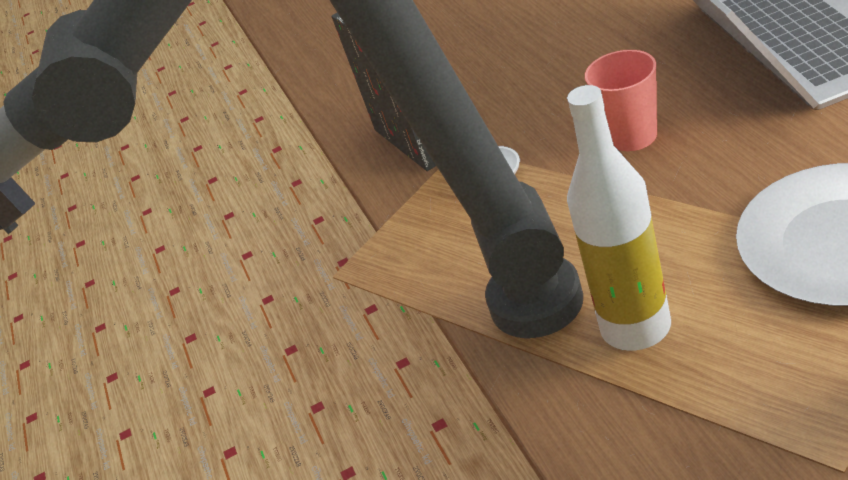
Compare the depth of the bottle at (615,233) and the cup at (630,102). Which is farther?
Answer:
The cup
Give the 3D distance separating the bottle at (615,233) and the cup at (630,102).
Answer:
~35 cm
What's the depth of the surface at (555,125) in this frame?
Answer:
~145 cm
If I'm looking through this camera, how far away is the surface at (622,173)?
Answer:
~99 cm
Ranking the surface at (100,305) and the surface at (372,443) by distance from the camera, which comes out farther?
Answer:
The surface at (100,305)
Which is nearer to us in this shot, the surface at (530,311) or the surface at (833,4)?
Answer:
The surface at (530,311)
what depth is the surface at (22,26) at
Answer:
~447 cm
Say how far the surface at (833,4) is from the surface at (100,305).
Answer:
~205 cm
